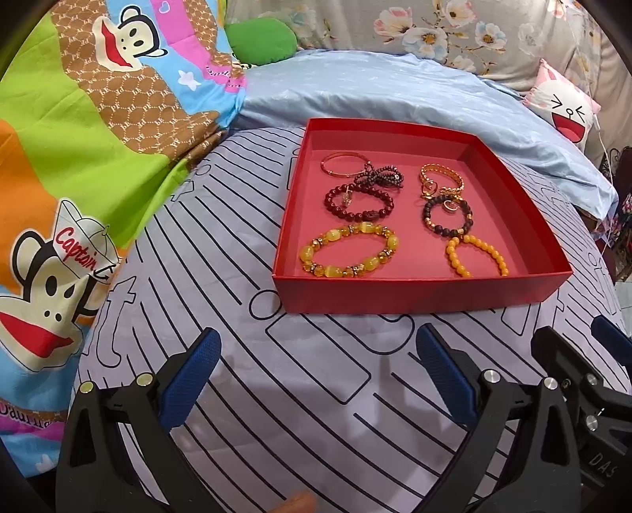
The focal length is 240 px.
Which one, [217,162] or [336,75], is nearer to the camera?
[217,162]

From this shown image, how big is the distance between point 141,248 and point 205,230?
0.271ft

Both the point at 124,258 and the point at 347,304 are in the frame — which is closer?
the point at 347,304

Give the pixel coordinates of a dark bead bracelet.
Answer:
[427, 215]

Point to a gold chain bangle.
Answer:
[442, 169]

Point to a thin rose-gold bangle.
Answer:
(336,157)

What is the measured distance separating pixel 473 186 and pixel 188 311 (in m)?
0.347

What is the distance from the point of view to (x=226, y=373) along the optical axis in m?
0.146

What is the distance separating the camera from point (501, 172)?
218mm

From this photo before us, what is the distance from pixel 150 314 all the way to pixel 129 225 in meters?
0.174

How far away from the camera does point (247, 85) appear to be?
1.553 feet

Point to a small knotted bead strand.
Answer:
[375, 177]

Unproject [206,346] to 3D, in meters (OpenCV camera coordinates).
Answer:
(-0.046, 0.038, 0.089)

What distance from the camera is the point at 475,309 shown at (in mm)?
160

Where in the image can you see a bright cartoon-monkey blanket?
(79, 157)

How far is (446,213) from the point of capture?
0.751 ft

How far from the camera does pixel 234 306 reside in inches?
6.98

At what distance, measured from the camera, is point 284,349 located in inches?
6.15

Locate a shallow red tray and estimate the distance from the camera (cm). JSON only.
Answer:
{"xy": [415, 294], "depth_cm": 13.9}

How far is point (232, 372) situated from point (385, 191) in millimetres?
227

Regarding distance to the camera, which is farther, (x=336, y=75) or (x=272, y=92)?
(x=336, y=75)

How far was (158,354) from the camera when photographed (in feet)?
0.494

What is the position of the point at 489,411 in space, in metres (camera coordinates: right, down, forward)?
(0.049, 0.044, 0.045)
